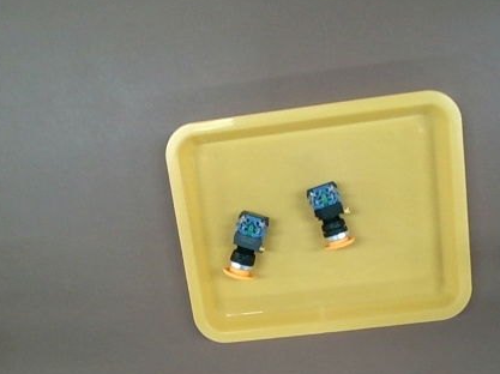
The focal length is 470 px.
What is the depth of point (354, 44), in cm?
52.3
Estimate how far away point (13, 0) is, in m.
0.534
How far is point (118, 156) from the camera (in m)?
0.562
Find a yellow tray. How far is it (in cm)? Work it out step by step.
Position in the image: (413, 188)
Endpoints: (180, 238), (466, 201)
Apparent size = √((466 − 180)² + (238 − 201)²) = 288 px
Real size ≈ 33.3 cm
Distance = focal length × real size ÷ apparent size = 470 × 33.3 ÷ 288 = 54.3 cm
